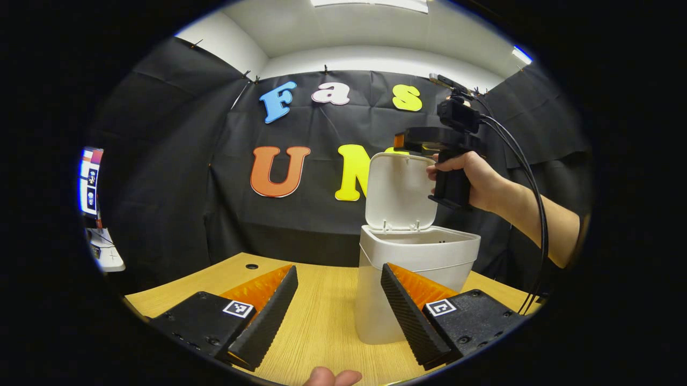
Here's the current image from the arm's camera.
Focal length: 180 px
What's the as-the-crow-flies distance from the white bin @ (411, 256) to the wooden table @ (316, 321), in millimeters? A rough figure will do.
Looks like 298 millimeters.
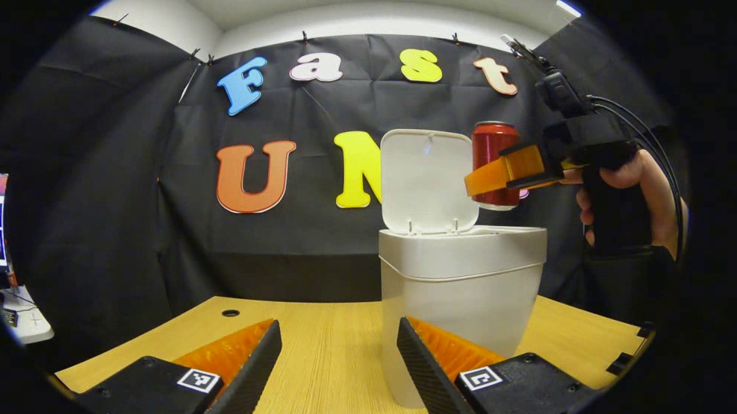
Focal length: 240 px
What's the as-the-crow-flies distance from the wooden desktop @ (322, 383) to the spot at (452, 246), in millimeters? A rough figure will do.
Looks like 300 millimeters.
